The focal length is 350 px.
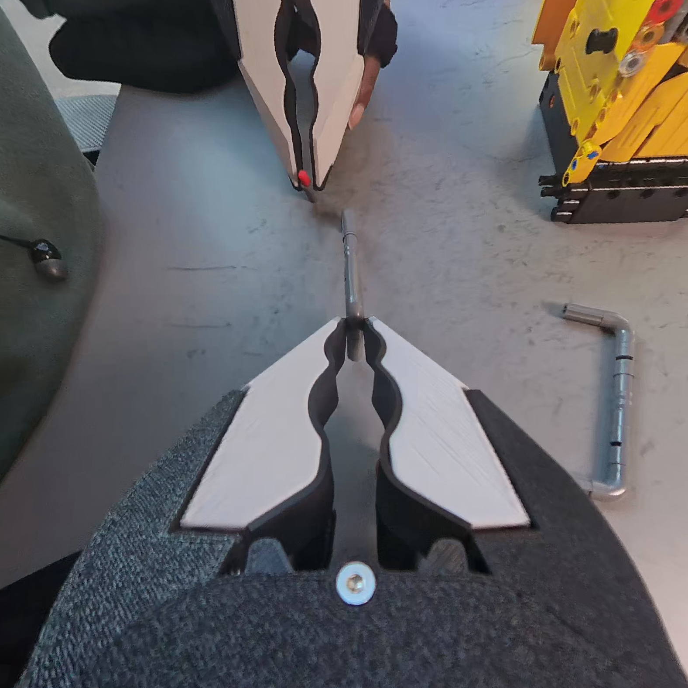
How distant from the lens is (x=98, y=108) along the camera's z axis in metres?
0.388

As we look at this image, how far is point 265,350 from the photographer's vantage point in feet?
0.597

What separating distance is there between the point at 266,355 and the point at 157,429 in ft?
0.202

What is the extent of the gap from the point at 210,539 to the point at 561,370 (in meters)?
0.161

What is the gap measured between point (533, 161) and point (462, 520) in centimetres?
22.9

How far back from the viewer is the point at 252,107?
264 millimetres

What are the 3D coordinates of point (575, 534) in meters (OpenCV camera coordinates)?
(0.041, 0.034, 0.059)

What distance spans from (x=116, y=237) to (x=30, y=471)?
0.137 meters

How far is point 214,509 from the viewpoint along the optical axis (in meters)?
0.066

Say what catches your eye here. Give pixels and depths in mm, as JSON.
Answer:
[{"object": "grey bent tube", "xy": [350, 263], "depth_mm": 167}, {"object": "bench", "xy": [462, 263], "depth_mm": 190}]

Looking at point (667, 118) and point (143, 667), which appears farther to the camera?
point (667, 118)

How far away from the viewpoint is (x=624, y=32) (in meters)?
0.126

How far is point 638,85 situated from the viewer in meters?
0.135

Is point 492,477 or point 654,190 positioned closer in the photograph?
point 492,477

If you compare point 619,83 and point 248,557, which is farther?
point 619,83

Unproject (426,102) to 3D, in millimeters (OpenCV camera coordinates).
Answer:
(57, -166, 246)

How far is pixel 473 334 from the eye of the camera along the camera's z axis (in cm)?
17.2

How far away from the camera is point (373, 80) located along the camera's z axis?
21.1 centimetres
